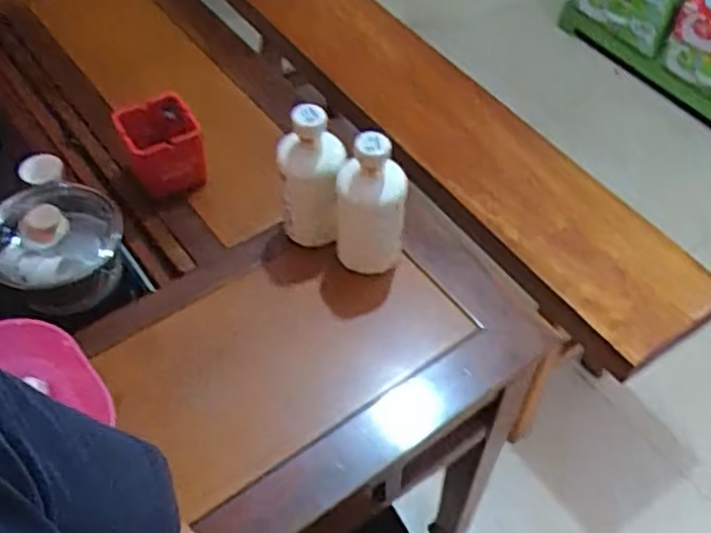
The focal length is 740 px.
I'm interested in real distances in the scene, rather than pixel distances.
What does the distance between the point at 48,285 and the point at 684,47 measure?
2.150 metres

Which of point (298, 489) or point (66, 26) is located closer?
point (298, 489)

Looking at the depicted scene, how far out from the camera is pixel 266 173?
147.9cm

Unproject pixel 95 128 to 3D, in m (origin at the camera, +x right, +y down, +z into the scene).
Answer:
(-0.405, -0.215, 1.151)

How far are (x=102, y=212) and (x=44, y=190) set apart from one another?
0.084 metres

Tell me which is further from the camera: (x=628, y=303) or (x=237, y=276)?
(x=628, y=303)

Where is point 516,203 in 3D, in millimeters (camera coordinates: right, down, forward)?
(327, -128, 1500)

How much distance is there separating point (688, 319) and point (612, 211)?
26.0 centimetres

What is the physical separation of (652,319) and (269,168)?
0.775 metres

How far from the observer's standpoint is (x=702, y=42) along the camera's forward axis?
231.1 centimetres

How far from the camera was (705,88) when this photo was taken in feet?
7.420

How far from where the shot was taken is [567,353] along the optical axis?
5.010 feet

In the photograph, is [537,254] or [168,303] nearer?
[168,303]

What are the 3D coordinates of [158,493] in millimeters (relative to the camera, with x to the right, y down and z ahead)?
(-114, 131, 428)

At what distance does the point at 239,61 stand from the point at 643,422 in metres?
1.182

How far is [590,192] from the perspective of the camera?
1.467m

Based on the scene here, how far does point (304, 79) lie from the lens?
6.057ft

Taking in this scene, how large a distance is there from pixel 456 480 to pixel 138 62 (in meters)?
1.020

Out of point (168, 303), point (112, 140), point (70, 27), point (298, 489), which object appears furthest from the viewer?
point (70, 27)

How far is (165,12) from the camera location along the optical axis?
1.369m

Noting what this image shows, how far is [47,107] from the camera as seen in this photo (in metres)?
1.201

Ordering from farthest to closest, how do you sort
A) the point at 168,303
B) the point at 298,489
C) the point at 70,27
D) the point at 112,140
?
the point at 70,27 > the point at 112,140 > the point at 168,303 > the point at 298,489

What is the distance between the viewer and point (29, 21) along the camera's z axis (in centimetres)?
133.6
